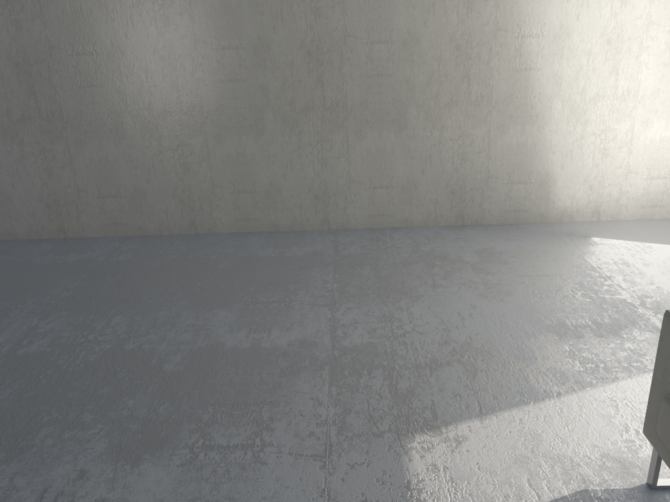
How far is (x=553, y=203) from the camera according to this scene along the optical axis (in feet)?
14.0

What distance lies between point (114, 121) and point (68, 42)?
58 cm

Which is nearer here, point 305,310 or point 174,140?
point 305,310

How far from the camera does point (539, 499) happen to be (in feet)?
5.92

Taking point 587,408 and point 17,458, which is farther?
point 587,408

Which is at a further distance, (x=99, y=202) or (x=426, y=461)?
(x=99, y=202)

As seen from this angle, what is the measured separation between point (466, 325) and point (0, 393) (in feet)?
6.97

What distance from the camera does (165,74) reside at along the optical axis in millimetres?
3973

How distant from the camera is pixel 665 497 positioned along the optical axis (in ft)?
5.88

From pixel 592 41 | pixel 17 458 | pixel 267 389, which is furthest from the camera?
pixel 592 41

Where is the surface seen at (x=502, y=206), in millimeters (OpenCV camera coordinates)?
(1232, -330, 4275)

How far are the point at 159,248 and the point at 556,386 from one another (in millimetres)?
2827

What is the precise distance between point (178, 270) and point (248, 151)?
103 cm

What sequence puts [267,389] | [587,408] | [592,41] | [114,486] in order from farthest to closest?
[592,41] > [267,389] > [587,408] > [114,486]

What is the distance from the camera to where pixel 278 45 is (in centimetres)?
390

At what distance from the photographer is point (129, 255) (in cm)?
399

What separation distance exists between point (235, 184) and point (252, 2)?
1242 mm

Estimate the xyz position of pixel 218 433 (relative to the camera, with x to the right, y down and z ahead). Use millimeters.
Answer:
(-436, 680, 2165)

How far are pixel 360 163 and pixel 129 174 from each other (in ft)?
5.52

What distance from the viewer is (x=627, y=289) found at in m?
3.18

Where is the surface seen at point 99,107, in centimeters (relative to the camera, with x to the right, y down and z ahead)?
(-165, -100, 406)

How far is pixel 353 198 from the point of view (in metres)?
4.27

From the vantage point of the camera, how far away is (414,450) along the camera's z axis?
2035 millimetres
